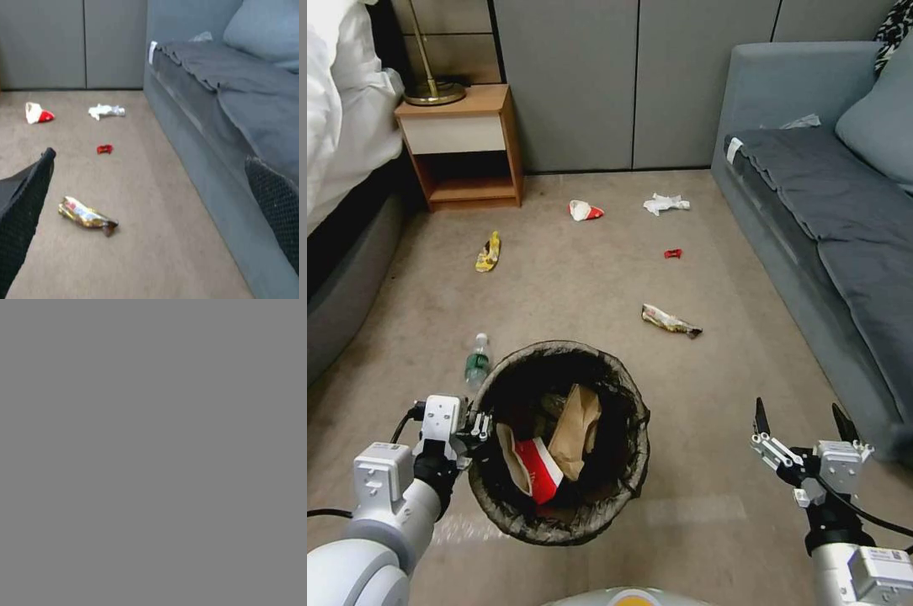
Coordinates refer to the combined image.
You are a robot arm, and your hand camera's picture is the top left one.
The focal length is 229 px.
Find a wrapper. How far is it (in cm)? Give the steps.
Location: (87, 216)
Edge pixels: (60, 202), (114, 231)
Span in the image = sqrt((114 - 60)**2 + (231 - 202)**2) = 61 px
Actual span ~ 18.6 cm
Distance from the camera = focal length * actual span / span in the image = 229 * 18.6 / 61 = 69.8 cm
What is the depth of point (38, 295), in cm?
51.7
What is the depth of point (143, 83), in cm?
161.8
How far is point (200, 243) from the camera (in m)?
0.649
